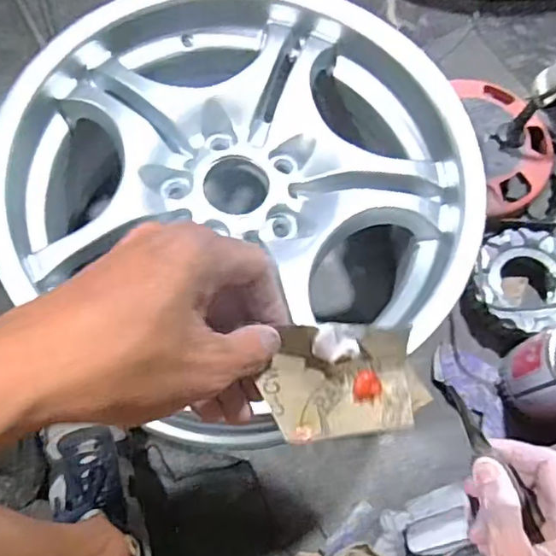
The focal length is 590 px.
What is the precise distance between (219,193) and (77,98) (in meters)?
0.238

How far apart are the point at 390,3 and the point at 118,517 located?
2.734 ft

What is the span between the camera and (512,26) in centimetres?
93.1

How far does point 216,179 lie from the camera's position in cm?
79.4

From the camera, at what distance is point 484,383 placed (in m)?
0.733

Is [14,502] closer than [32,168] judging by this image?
No

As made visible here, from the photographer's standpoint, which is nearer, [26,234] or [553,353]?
[26,234]

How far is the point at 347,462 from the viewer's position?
692 mm

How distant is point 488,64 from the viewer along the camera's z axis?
3.008 feet

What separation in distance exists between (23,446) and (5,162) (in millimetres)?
298

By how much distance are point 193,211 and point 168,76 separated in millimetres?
203

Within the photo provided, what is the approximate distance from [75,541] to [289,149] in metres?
0.417

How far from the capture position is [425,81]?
61.6cm

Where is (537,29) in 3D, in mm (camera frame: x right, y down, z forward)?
(389, -372, 942)

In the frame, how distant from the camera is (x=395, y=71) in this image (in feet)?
2.071

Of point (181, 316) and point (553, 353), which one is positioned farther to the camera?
point (553, 353)

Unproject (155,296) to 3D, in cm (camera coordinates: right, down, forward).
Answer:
(-4.4, 0.7, 20.5)

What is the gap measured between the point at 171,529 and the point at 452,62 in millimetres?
768

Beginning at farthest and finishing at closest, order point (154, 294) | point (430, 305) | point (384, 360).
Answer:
point (430, 305), point (384, 360), point (154, 294)

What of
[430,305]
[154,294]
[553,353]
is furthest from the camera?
[553,353]

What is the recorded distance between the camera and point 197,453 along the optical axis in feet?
2.194

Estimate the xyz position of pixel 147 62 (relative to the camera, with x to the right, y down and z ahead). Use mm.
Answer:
(-146, -237, 658)

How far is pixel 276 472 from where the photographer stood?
0.674 m
